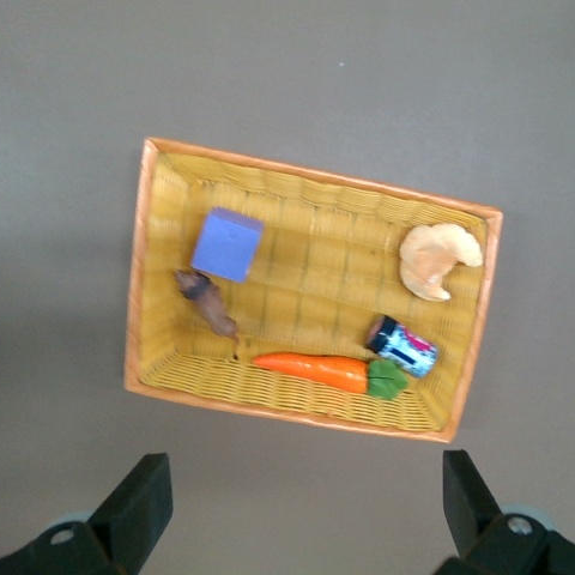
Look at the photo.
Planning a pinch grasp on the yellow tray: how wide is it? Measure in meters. 0.283 m
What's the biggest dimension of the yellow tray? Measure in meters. 0.396 m
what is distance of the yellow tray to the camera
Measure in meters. 0.499 m
